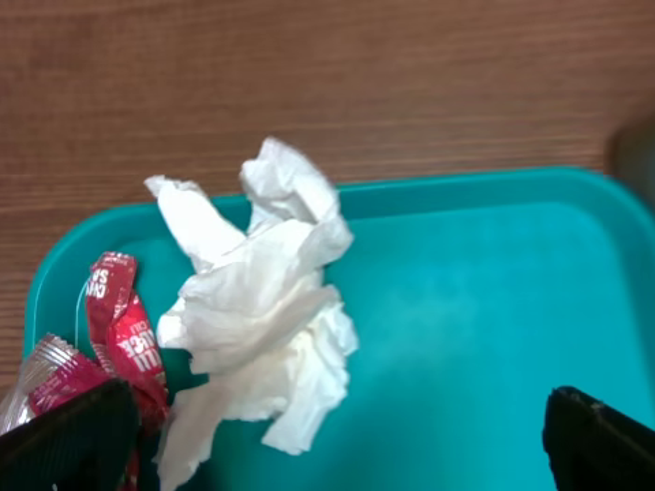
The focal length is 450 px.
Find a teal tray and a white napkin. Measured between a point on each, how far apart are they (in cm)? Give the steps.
Teal tray: at (502, 274), depth ≈ 22.4 cm
White napkin: at (257, 319), depth ≈ 16.8 cm
Offset across the image ≈ 11.4 cm
Depth offset = 22.4 − 16.8 = 5.6 cm
Straight-line distance = √(offset across the image² + depth offset²) = √(11.4² + 5.6²) = 12.7 cm
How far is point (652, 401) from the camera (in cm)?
21.2
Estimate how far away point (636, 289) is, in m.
0.221
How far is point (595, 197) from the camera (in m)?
0.224
